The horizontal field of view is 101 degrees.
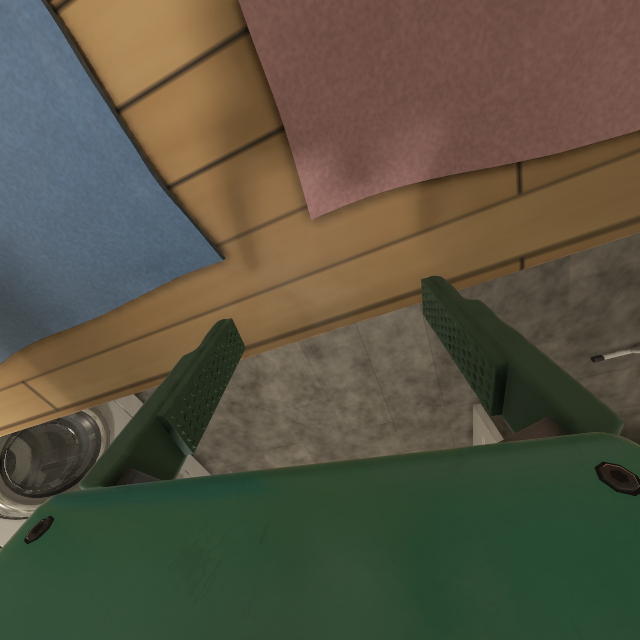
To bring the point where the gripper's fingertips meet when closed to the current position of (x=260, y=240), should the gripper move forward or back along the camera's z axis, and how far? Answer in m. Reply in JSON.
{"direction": "forward", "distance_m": 0.031}

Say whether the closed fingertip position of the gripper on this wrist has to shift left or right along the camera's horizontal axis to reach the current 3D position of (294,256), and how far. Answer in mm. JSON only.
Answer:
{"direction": "left", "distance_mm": 21}

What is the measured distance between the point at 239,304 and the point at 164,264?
2.26 inches

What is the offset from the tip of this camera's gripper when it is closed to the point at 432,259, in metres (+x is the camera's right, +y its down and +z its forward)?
(0.074, -0.040, 0.033)

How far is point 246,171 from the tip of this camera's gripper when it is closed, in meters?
0.101

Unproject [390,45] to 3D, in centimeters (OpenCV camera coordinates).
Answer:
(3.4, -13.3, 12.6)

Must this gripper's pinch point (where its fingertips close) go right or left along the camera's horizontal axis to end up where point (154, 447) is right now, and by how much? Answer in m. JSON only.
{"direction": "left", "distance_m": 0.058}

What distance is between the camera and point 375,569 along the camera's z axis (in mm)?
32

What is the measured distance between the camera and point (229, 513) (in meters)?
0.042

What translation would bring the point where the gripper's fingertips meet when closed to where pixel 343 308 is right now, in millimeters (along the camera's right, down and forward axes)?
(15, -7, 54)

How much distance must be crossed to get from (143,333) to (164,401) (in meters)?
0.156

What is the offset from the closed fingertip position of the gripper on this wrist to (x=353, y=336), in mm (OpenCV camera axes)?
(163, 84, 1140)

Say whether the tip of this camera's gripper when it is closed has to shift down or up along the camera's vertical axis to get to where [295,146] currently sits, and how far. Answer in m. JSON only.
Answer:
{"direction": "up", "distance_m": 0.095}

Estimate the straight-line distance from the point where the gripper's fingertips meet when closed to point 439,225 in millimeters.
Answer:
98

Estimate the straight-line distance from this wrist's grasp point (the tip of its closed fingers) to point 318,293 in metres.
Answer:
0.052

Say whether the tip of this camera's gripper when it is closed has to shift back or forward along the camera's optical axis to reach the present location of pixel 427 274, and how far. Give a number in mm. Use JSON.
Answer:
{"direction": "forward", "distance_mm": 38}

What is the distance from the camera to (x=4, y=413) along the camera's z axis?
275 millimetres

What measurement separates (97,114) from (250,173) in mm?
84

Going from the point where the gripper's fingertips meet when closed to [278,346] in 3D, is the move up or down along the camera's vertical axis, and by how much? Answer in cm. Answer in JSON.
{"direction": "down", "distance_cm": 2.4}

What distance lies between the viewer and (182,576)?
0.036 meters
